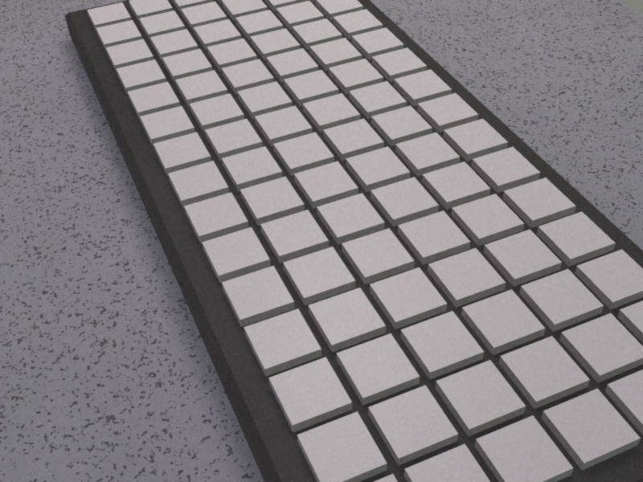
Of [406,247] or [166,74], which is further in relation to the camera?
[166,74]

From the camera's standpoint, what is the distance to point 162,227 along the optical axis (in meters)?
0.259

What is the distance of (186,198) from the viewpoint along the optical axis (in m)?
0.264

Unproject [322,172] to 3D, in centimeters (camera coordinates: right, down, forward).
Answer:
(0.0, -2.3, 27.1)

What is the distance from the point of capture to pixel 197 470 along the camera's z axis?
0.685ft

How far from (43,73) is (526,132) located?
208mm

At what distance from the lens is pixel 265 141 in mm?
291

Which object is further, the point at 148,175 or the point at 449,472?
the point at 148,175

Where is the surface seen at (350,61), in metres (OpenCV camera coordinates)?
(0.011, -0.072, 0.327)

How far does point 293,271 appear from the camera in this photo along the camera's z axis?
237 millimetres

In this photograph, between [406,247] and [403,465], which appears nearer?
[403,465]

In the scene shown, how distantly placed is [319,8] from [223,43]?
5.2 cm

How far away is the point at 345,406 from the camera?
0.202 meters

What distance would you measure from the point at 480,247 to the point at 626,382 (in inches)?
2.41

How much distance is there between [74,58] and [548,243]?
0.763 ft

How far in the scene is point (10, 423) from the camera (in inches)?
8.72

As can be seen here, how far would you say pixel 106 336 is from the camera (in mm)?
244

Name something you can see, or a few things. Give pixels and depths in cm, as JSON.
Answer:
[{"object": "keyboard", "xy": [371, 248], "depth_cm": 24.3}]
